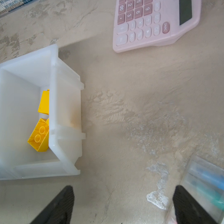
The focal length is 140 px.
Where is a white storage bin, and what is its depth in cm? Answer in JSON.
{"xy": [65, 97], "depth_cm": 21.6}
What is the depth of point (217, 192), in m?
0.168
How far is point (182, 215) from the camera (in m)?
0.082
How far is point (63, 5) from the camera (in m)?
0.339
